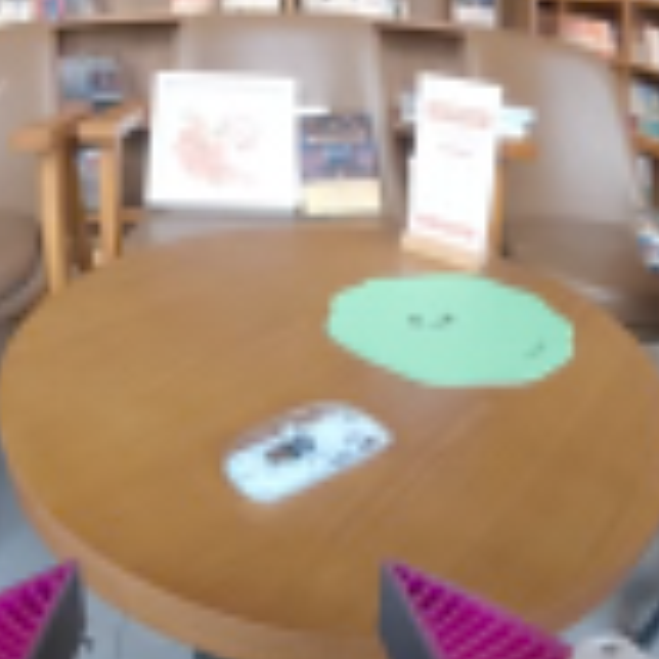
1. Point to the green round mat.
(x=447, y=333)
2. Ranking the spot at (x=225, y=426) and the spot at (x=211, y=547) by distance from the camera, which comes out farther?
the spot at (x=225, y=426)
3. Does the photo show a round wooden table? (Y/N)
Y
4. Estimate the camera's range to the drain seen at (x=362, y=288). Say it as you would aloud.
no drain visible
